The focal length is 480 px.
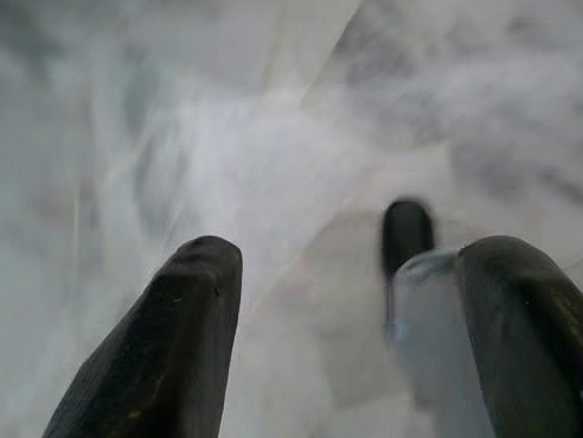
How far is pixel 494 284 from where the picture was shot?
79 millimetres

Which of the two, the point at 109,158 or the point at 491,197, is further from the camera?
the point at 109,158

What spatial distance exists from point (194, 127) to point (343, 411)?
434 mm

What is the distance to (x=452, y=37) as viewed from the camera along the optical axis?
0.603 m

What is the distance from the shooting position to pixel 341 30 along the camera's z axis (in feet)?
2.058

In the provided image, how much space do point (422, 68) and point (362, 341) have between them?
0.364m

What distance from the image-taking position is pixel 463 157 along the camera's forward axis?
60.4 cm

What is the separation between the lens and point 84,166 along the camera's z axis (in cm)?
71.0

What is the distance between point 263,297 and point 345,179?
0.192 metres

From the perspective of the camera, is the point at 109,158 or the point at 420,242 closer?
the point at 420,242

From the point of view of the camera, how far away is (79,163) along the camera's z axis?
2.343ft

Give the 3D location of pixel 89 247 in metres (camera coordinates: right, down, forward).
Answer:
(-0.289, 0.042, 0.702)

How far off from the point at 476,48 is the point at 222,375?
2.039ft

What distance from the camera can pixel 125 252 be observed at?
0.687 metres

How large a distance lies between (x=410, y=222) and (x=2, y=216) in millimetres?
616

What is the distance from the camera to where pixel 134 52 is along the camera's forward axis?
0.726 m

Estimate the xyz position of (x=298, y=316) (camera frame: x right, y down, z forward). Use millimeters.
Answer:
(9, 132, 644)

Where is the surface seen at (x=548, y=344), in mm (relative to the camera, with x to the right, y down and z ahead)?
(35, 17, 63)

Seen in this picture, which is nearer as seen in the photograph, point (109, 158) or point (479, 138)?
point (479, 138)

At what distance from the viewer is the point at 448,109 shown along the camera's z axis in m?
0.605

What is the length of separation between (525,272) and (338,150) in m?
0.564
